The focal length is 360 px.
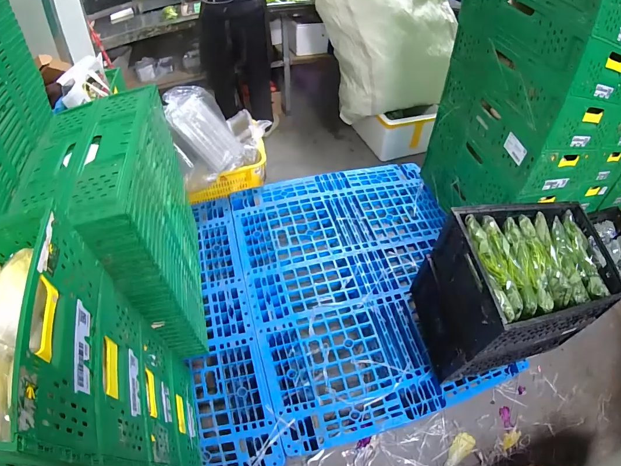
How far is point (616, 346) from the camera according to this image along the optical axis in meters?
1.348

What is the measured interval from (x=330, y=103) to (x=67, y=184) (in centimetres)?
172.5

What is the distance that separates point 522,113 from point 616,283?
26.14 inches

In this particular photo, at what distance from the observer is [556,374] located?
125.5 centimetres

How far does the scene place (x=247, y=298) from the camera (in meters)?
1.309

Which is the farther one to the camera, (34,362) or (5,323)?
(5,323)

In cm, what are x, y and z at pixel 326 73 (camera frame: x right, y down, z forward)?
(10.7, -102.4, 213.7)

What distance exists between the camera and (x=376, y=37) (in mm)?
1552

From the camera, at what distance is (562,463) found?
104.0cm

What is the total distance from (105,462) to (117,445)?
0.188 feet

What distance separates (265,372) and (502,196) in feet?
3.489

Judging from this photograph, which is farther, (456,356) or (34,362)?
(456,356)

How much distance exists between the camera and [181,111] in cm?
134.8

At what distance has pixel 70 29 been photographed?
4.012 ft

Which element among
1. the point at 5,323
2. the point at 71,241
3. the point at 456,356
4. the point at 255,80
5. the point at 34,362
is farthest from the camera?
the point at 255,80

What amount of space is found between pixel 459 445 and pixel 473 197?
1.000 metres

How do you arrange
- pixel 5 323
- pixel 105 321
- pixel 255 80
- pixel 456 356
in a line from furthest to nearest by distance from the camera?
pixel 255 80, pixel 456 356, pixel 105 321, pixel 5 323

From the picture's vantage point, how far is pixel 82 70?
1.090 meters

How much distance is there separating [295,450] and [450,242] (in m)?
0.809

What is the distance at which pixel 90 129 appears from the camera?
2.797 feet

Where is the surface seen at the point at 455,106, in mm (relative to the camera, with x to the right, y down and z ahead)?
(607, -535, 1344)

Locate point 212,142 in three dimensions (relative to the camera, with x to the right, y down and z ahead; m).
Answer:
(-0.408, -0.384, 1.428)

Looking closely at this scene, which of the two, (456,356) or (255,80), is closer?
(456,356)
